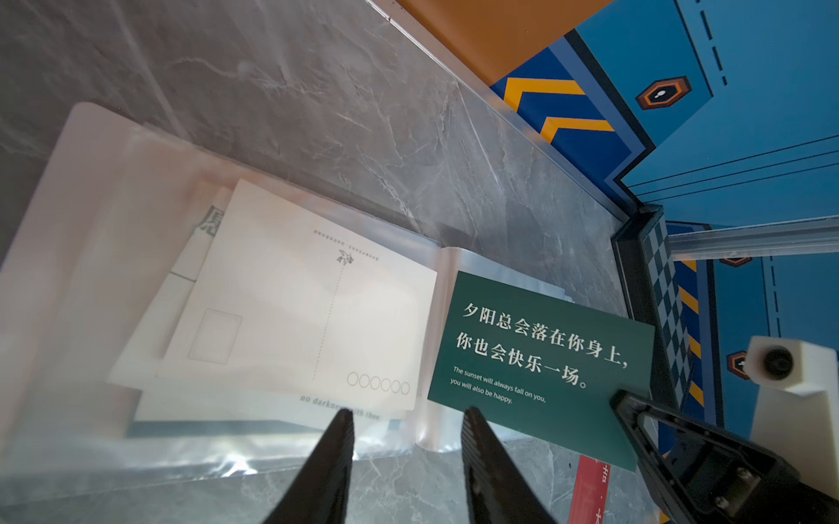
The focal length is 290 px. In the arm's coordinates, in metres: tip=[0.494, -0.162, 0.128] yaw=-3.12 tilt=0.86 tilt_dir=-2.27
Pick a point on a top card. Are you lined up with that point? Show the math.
Top card: at (295, 308)
Where the gripper would land if it went straight down: (315, 371)
Gap right in the image ≈ -0.012 m
Gap up in the image ≈ 0.033 m
Image right, in the arm's axes = (cos(yaw), sin(yaw)) = (cos(-3.12), sin(-3.12)) = (-1.000, -0.022)
Image up, in the arm's axes = (-sin(yaw), cos(yaw)) = (0.022, -1.000)
Move = gap right * image right + gap up * image up = -0.012 * (-1.000, -0.022) + 0.033 * (0.022, -1.000) = (0.013, -0.033) m
Goal = tip + move = (0.494, -0.162) + (0.013, -0.033) = (0.507, -0.195) m
Distance to move = sqrt(0.013^2 + (-0.033)^2) = 0.035 m
Lined up (within 0.02 m)? 0.035 >= 0.02, so no
